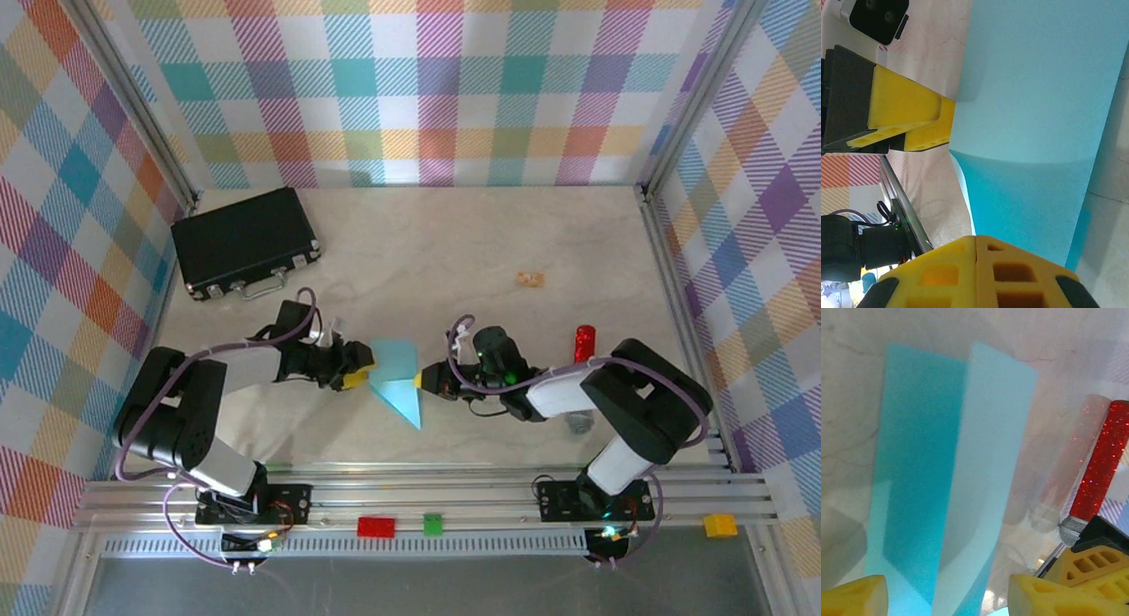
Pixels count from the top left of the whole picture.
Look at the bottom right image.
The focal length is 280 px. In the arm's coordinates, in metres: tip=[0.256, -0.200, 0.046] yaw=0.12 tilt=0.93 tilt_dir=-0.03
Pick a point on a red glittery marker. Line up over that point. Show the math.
Red glittery marker: pixel (1100, 463)
Where the gripper would land: (897, 558)
Error right in the picture ≈ 0.389 m
Error up in the picture ≈ -0.129 m (as if seen from straight overhead; perspective puts the point's pixel above the landing spot)
Picture right, in the arm's axes = (cos(yaw), sin(yaw)) = (cos(0.12), sin(0.12)) = (0.993, 0.120)
Picture up, in the arm's axes = (-sin(yaw), cos(yaw)) = (-0.120, 0.993)
Move = error right · picture right + error up · picture up = 0.389 · (0.993, 0.120) + (-0.129) · (-0.120, 0.993) = (0.402, -0.081) m
Target = tip + move = (0.256, -0.200) + (0.402, -0.081) = (0.658, -0.281) m
Length of the move = √(0.402² + (-0.081)²) = 0.410 m
Already lined up (within 0.02 m)? 0.410 ≥ 0.02, so no
